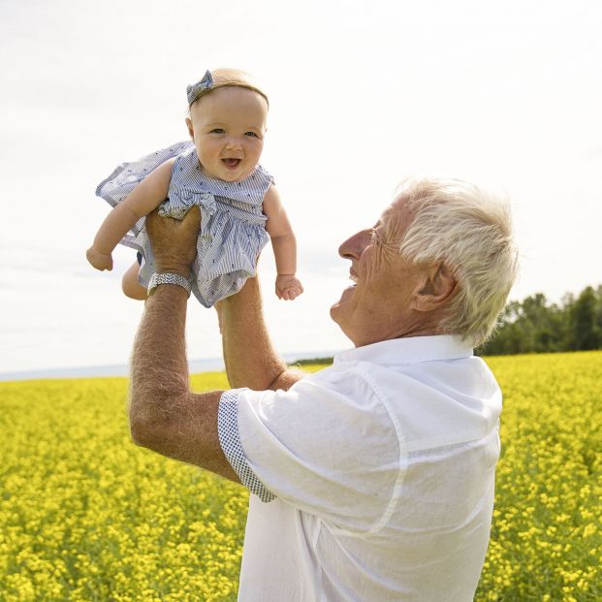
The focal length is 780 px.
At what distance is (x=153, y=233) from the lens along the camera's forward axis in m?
2.20

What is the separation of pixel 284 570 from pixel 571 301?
32838 mm

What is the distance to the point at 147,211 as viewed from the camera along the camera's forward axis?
2.23 metres

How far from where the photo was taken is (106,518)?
233 inches

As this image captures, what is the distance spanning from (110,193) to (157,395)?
844 millimetres

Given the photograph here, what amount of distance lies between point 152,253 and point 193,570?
3041 millimetres

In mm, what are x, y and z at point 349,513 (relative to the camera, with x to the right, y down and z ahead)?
(98, 428, 1563)

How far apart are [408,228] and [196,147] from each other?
2.54ft

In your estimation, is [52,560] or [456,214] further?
[52,560]

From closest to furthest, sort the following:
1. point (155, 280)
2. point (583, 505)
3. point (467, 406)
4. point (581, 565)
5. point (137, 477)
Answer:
point (467, 406) < point (155, 280) < point (581, 565) < point (583, 505) < point (137, 477)

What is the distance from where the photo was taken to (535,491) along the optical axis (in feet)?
18.4

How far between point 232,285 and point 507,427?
6278 millimetres

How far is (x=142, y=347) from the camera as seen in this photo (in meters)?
1.82

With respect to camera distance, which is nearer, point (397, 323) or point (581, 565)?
point (397, 323)

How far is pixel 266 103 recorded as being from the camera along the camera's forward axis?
2254mm

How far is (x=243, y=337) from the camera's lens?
2324mm

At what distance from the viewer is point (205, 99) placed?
219 centimetres

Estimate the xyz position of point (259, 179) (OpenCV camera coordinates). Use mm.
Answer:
(-127, -370, 2369)

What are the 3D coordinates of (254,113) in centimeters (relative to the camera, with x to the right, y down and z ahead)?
(-13, -53, 220)

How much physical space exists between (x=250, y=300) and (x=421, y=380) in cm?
87

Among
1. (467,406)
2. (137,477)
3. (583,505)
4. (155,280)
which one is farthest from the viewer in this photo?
(137,477)

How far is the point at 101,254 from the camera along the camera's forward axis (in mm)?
2322

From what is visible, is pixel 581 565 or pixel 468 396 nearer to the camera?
pixel 468 396
